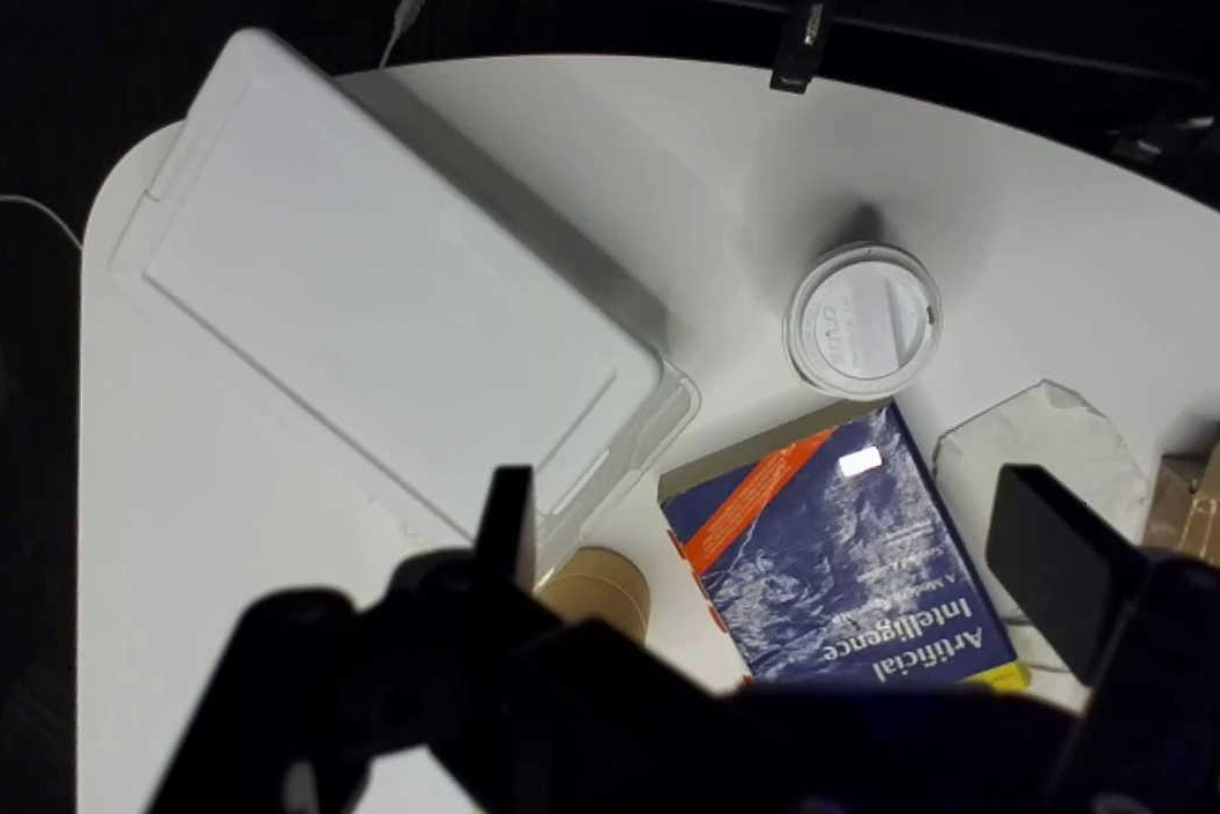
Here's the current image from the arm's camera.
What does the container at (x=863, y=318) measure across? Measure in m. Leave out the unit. 0.088
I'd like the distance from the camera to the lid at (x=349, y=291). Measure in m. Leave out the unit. 0.533
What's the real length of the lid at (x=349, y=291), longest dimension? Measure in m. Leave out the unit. 0.328
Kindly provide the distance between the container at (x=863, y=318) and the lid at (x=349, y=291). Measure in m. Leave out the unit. 0.315
